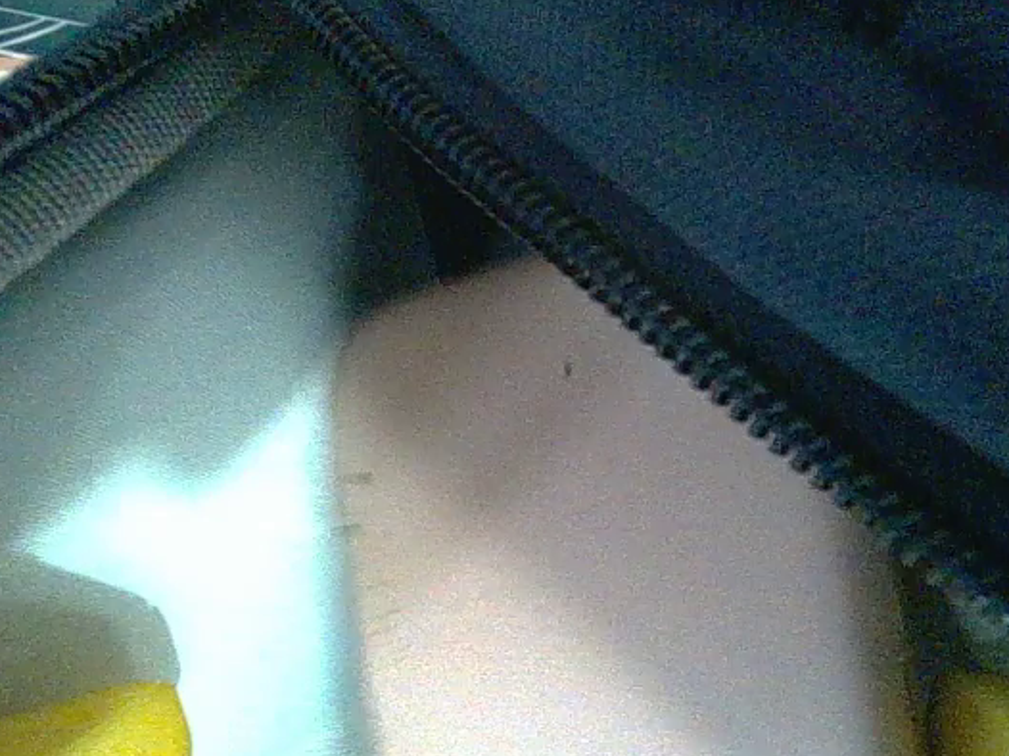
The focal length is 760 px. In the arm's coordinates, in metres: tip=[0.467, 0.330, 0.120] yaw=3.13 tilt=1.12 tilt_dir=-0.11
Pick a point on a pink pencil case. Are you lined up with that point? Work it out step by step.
Pink pencil case: pixel (593, 603)
Where the gripper would land if lowered vertically: (670, 674)
Gap right in the picture ~ -0.012 m
Gap up in the picture ~ 0.006 m
Picture right, in the arm's axes = (cos(yaw), sin(yaw)) = (cos(3.13), sin(3.13)) = (-1.000, 0.012)
Picture up, in the arm's axes = (-sin(yaw), cos(yaw)) = (-0.012, -1.000)
Move = gap right * picture right + gap up * picture up = -0.012 * (-1.000, 0.012) + 0.006 * (-0.012, -1.000) = (0.012, -0.006) m
Goal = tip + move = (0.467, 0.330) + (0.012, -0.006) = (0.479, 0.324) m
Distance to move = sqrt(0.012**2 + (-0.006)**2) = 0.013 m
Lined up (within 0.02 m)? 0.013 < 0.02, so yes
